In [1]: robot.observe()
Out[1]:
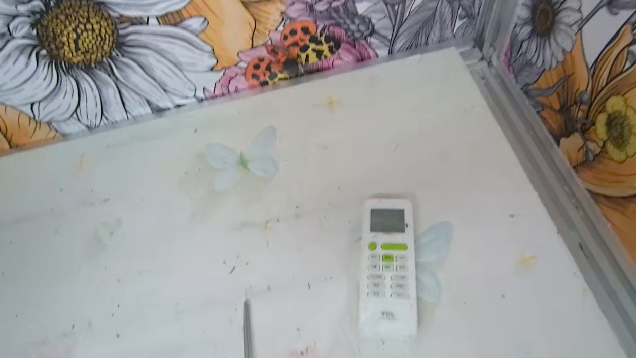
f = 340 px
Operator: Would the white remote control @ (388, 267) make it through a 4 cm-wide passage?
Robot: No.
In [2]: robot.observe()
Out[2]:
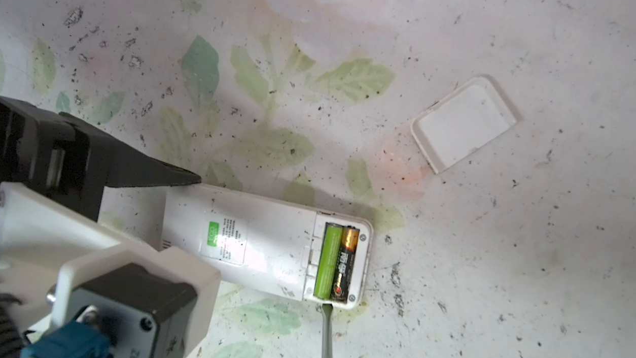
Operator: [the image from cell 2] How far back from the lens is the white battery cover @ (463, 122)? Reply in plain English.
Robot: Seen from the camera, the white battery cover @ (463, 122) lies at a depth of 21.5 cm.
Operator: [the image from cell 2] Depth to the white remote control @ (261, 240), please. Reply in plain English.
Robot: From the lens, the white remote control @ (261, 240) is about 21.6 cm away.
